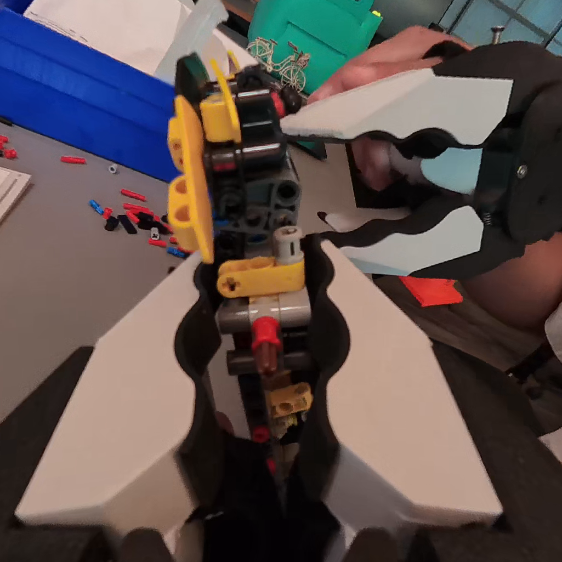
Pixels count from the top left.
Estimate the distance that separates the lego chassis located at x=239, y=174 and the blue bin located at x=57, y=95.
About 41.1 centimeters.
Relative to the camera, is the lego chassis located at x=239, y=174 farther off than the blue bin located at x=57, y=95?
No.
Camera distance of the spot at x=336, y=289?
About 11.1 centimeters.
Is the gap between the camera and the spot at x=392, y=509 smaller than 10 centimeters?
Yes.
